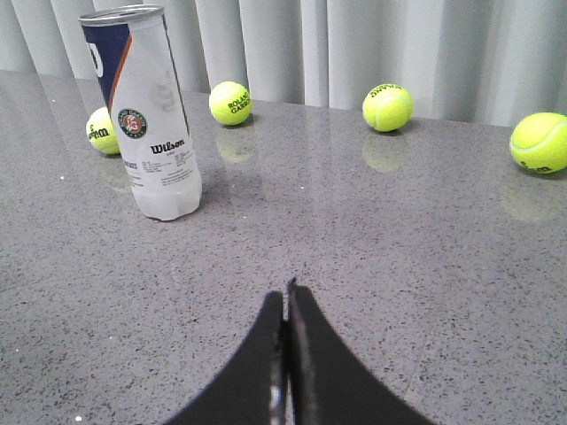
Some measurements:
Estimate the camera's range to pixel [59, 150]. In cm, please. Roughly is fine.
67 centimetres.
I'd like the distance from the camera to pixel [184, 223]. In cm, please. Roughly is fine.
47 centimetres.
Looking at this photo, what's the depth of pixel [475, 314], in cm? Roughly is fine.
33 centimetres.
Find the depth of pixel [248, 65]. In cm, please. Roughly is fine.
80 centimetres.
Depth of pixel [388, 149] from the viewer, in cm? Roughly is fine.
59 centimetres.
Identify whichever of pixel [496, 282] and pixel [405, 117] lies farther from the camera.
Pixel [405, 117].
Give the 3D distance separating pixel [388, 149] and pixel [59, 150]. In cm, please. Roughly is fine.
49 centimetres.
